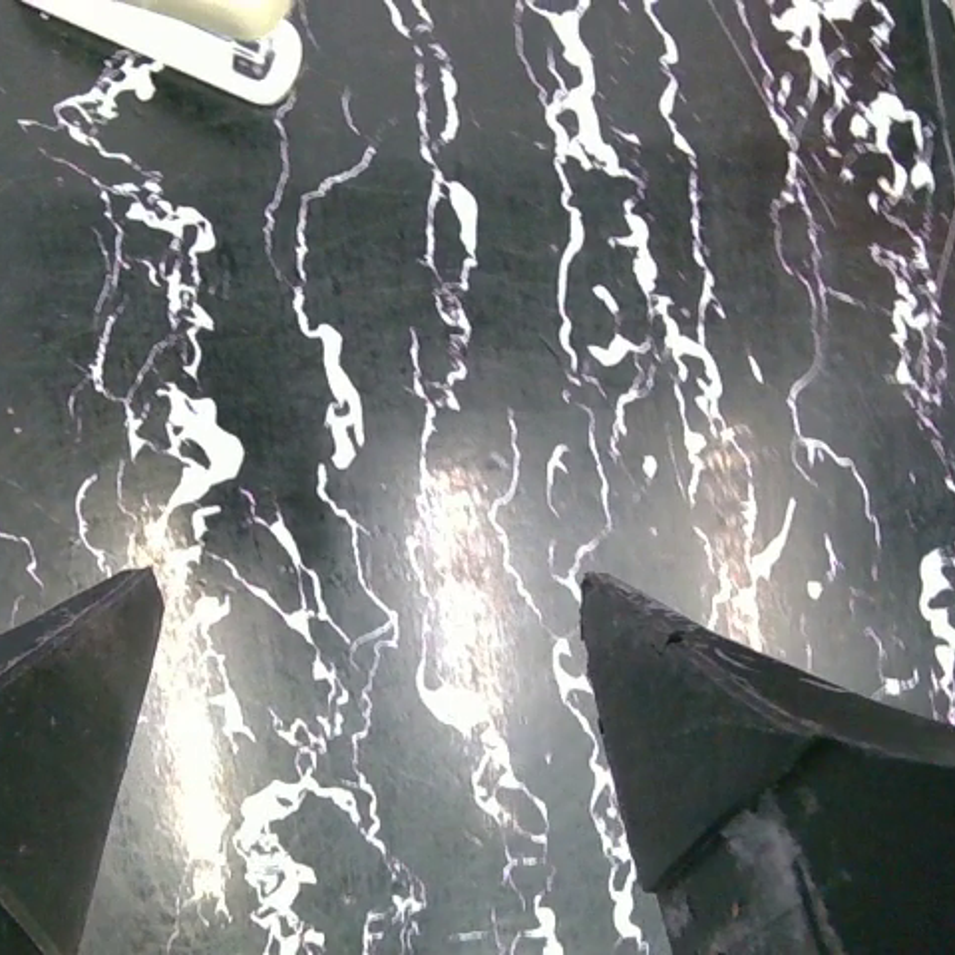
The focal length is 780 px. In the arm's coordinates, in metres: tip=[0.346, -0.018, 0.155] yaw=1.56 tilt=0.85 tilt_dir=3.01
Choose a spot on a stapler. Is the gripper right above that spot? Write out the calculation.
Stapler: pixel (223, 60)
Going straight down, the gripper lands at: (318, 527)
Offset right in the picture ≈ -0.036 m
Offset up in the picture ≈ 0.167 m
Picture right, in the arm's axes = (cos(yaw), sin(yaw)) = (cos(1.56), sin(1.56)) = (0.011, 1.000)
Picture up, in the arm's axes = (-sin(yaw), cos(yaw)) = (-1.000, 0.011)
Move = offset right · picture right + offset up · picture up = -0.036 · (0.011, 1.000) + 0.167 · (-1.000, 0.011) = (-0.167, -0.034) m
Goal = tip + move = (0.346, -0.018) + (-0.167, -0.034) = (0.179, -0.052) m
Distance to move = √((-0.167)² + (-0.034)²) = 0.170 m
Lined up (within 0.02 m)? 0.170 ≥ 0.02, so no
